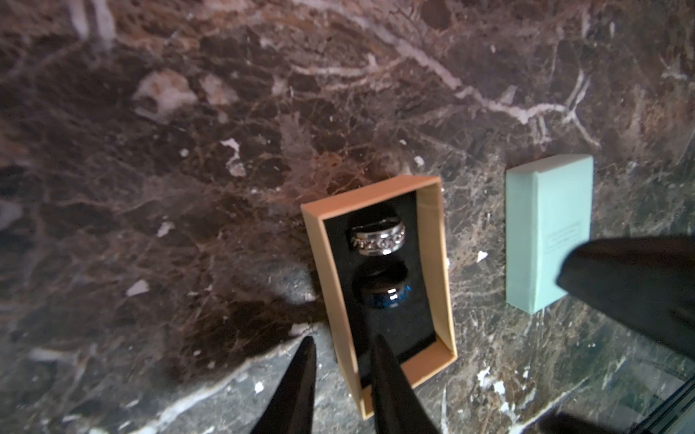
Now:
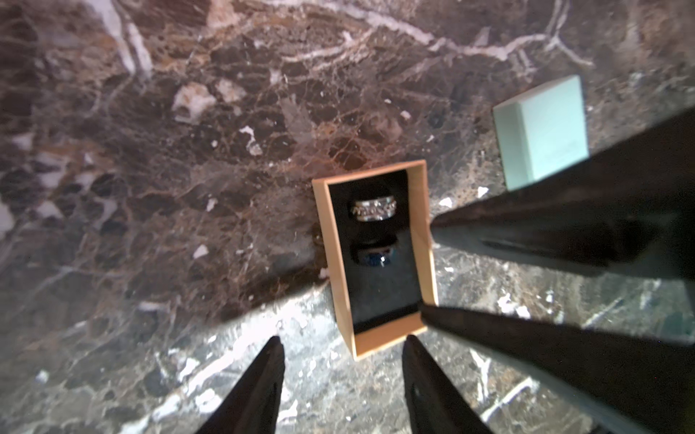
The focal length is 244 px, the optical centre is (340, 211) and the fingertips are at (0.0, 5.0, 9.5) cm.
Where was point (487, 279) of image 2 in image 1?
[471, 350]
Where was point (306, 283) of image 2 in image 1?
[271, 341]
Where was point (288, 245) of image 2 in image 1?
[258, 292]
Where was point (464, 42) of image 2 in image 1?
[490, 96]
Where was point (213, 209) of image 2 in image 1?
[166, 235]
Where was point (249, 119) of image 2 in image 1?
[236, 131]
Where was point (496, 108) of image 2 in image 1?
[510, 171]
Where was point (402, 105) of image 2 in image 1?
[417, 149]
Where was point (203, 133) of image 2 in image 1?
[171, 137]
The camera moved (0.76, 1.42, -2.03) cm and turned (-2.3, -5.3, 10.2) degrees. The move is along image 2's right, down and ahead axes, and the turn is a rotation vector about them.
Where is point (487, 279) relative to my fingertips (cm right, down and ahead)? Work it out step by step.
Match in image 1: (471, 350)
Lens distortion: small, but non-square pixels can throw off triangulation
Depth by eye: about 16.4 cm
Right of the camera: about 9.9 cm
Down from the camera: about 4.3 cm
From the fingertips = (right, down, depth) - fingertips = (9.9, 4.3, 16.4) - (0.0, 5.0, 9.5) = (9.9, -0.7, 6.9) cm
If I closed now, would that point be between the fingertips? no
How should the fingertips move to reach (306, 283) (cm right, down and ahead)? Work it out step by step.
Match in image 1: (271, 341)
Lens distortion: small
Corrected for the turn = (271, 341) rotated by (2.3, 5.3, -10.2) degrees = (318, 334)
Parallax in y = 334 - 283 = 51 px
Pixels from centre = 334 - 211 = 123 px
Depth = (focal length * move down - pixels from centre * move ahead) / parallax = (244 * 1.42 - 123 * (-2.03)) / 51 = (346.48 - (-249.69)) / 51 = 596.17 / 51 = 11.7 cm
Right of the camera: about -1.7 cm
Down from the camera: about 3.3 cm
From the fingertips = (right, down, depth) - fingertips = (-1.7, 3.3, 11.7) - (0.0, 5.0, 9.5) = (-1.7, -1.7, 2.2) cm
If I closed now, would that point be between the fingertips? no
